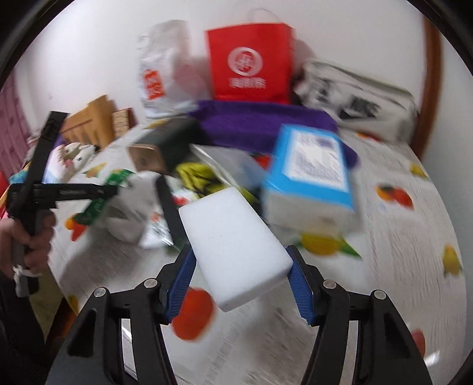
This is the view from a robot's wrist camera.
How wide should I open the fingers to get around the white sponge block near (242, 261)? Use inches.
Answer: I'd estimate 1.9 inches.
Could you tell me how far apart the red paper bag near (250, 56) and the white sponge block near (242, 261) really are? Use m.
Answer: Just about 0.497 meters.
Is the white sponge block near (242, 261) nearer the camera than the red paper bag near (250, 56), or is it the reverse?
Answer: The white sponge block is nearer.
